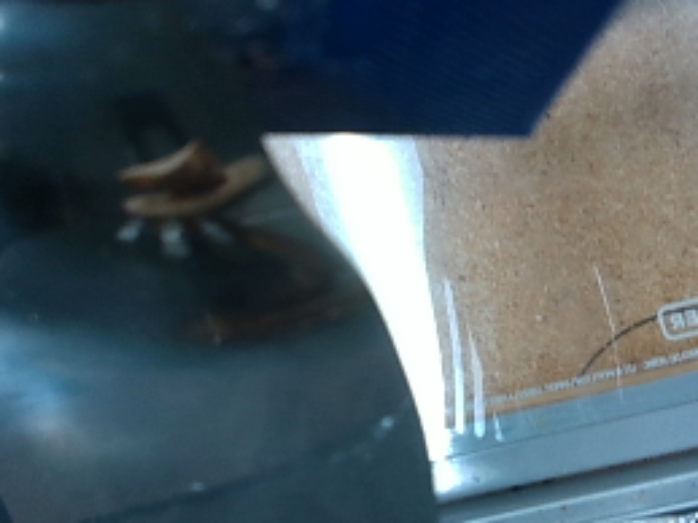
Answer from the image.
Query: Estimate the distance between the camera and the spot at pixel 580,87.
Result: That's 323mm.
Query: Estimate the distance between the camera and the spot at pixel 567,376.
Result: That's 337mm.
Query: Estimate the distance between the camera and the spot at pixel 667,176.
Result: That's 321mm.
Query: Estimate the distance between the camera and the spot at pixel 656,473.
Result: That's 257mm.
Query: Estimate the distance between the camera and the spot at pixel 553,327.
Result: That's 335mm.
